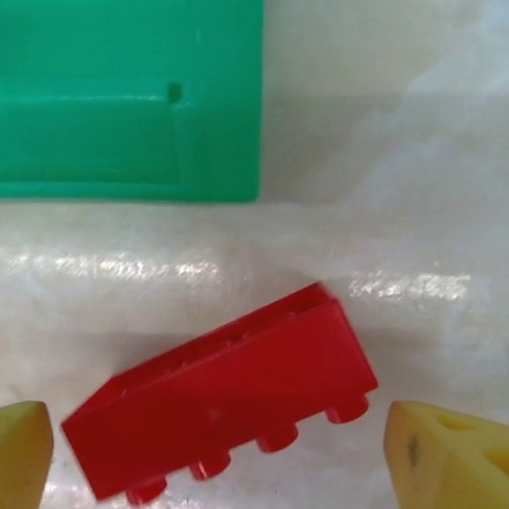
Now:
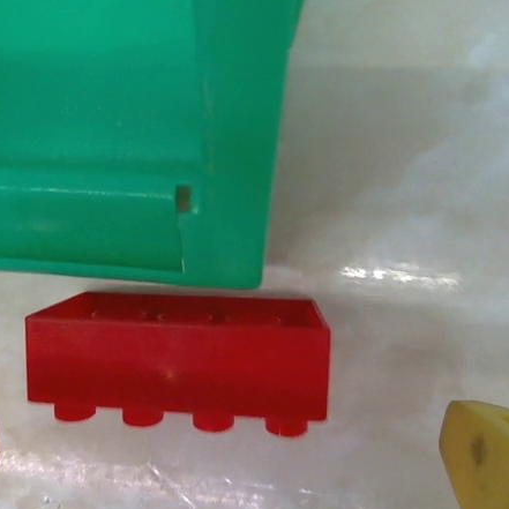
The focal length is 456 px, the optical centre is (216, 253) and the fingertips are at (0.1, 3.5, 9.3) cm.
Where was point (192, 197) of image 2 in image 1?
[184, 96]
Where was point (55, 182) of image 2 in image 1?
[50, 90]
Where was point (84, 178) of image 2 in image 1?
[77, 82]
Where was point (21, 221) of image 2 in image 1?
[18, 135]
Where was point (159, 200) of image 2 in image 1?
[152, 100]
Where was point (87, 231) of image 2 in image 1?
[82, 142]
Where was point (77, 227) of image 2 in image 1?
[73, 138]
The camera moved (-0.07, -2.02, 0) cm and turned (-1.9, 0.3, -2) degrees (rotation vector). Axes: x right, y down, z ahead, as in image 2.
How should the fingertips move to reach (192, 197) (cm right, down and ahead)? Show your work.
Match in image 1: (184, 96)
Lens distortion: small
Without the rotation = (184, 96) rotated by (1.9, -0.3, 2) degrees = (187, 78)
Disparity in y = 78 - 197 = -119 px
Pixels from centre = 78 - 253 = -175 px
Depth = (focal length * move down - pixels from centre * move ahead) / disparity = (456 * (-2.02) - (-175) * 0) / (-119) = (-921.12 - 0) / (-119) = -921.12 / (-119) = 7.7 cm
Right of the camera = (x - centre x) * depth / focal length = (192 - 216) * 7.7 / 456 = -0.4 cm
Down from the camera = (y - centre y) * depth / focal length = (197 - 253) * 7.7 / 456 = -0.9 cm
Offset = (right, down, depth) - fingertips = (-0.4, -0.9, 7.7) - (0.1, 3.5, 9.3) = (-0.5, -4.4, -1.6) cm
Between the fingers? no
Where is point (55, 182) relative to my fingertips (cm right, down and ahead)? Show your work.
Match in image 1: (50, 90)
Lens distortion: small
Without the rotation = (50, 90) rotated by (1.9, -0.3, 2) degrees = (51, 67)
Disparity in y = 67 - 182 = -115 px
Pixels from centre = 67 - 253 = -186 px
Depth = (focal length * move down - pixels from centre * move ahead) / disparity = (456 * (-2.02) - (-186) * 0) / (-115) = (-921.12 - 0) / (-115) = -921.12 / (-115) = 8.0 cm
Right of the camera = (x - centre x) * depth / focal length = (55 - 216) * 8.0 / 456 = -2.8 cm
Down from the camera = (y - centre y) * depth / focal length = (182 - 253) * 8.0 / 456 = -1.2 cm
Offset = (right, down, depth) - fingertips = (-2.8, -1.2, 8.0) - (0.1, 3.5, 9.3) = (-2.9, -4.7, -1.3) cm
Between the fingers? no
